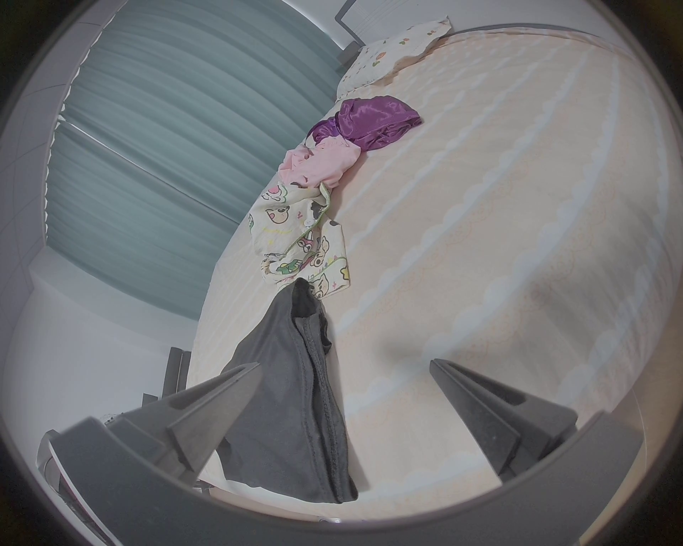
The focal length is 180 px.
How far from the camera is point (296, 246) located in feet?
0.843

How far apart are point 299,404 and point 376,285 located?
146mm

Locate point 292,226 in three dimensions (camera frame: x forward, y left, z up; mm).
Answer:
(257, 69, 68)

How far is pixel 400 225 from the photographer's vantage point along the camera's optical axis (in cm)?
18.6

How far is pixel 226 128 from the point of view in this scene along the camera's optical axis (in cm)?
102.6

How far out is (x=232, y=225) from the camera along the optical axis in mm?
1564

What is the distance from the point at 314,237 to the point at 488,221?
8.77 inches

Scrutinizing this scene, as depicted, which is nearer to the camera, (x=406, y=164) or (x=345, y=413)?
(x=345, y=413)

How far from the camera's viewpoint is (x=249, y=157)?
4.044 ft

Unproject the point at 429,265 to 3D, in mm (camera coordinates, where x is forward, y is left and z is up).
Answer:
(146, -75, 7)

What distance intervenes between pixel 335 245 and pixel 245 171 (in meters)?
1.539

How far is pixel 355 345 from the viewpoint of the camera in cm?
16.6

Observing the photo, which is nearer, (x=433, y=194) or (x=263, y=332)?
(x=433, y=194)

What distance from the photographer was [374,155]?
0.291 metres

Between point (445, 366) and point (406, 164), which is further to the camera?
point (406, 164)

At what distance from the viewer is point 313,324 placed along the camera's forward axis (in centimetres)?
19.0

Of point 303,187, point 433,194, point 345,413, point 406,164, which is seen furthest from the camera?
point 303,187

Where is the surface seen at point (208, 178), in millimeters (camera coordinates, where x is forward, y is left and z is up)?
(1217, 1093, 787)

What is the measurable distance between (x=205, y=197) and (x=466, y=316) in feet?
6.121

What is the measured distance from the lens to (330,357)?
17.4 centimetres

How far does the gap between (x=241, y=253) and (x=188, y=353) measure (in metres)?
2.118

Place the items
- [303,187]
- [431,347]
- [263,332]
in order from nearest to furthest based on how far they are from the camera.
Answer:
[431,347], [263,332], [303,187]

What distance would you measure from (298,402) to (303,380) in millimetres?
25
